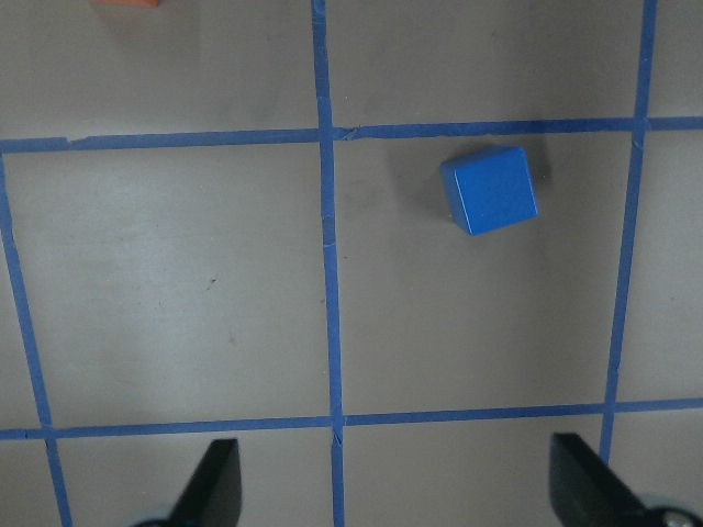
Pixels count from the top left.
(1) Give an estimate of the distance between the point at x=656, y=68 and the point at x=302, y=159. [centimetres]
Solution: I'd say 27.1 centimetres.
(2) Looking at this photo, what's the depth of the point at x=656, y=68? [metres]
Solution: 0.377 metres from the camera.
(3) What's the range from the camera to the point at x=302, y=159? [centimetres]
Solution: Roughly 38.5 centimetres from the viewpoint.
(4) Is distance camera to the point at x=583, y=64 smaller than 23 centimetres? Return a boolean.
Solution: False
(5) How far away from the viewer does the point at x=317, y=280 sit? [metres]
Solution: Approximately 0.409 metres.
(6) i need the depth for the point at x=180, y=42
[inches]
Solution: The point at x=180, y=42 sits about 14.2 inches away.
